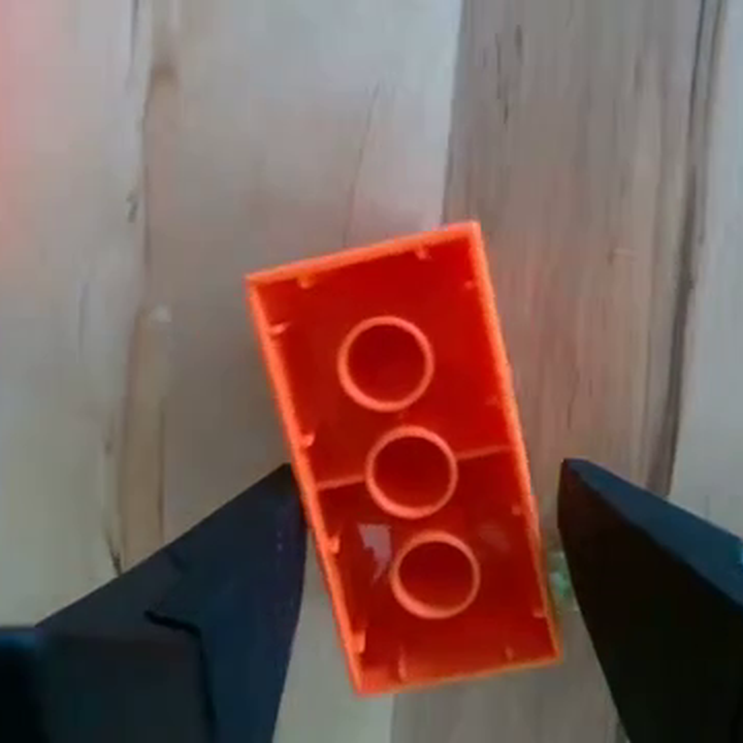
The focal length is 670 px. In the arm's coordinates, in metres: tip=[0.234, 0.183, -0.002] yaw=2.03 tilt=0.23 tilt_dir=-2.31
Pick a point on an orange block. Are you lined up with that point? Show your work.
Orange block: at (376, 316)
Where the gripper would land: (443, 486)
Offset right in the image ~ -0.010 m
Offset up in the image ~ 0.029 m
Image right, in the arm's axes = (cos(yaw), sin(yaw)) = (cos(2.03), sin(2.03)) = (-0.443, 0.896)
Image up, in the arm's axes = (-sin(yaw), cos(yaw)) = (-0.896, -0.443)
Move = offset right * image right + offset up * image up = -0.010 * (-0.443, 0.896) + 0.029 * (-0.896, -0.443) = (-0.022, -0.022) m
Goal = tip + move = (0.234, 0.183) + (-0.022, -0.022) = (0.212, 0.161) m
Distance to move = sqrt((-0.022)**2 + (-0.022)**2) = 0.031 m
Lined up (within 0.02 m)? 0.031 >= 0.02, so no
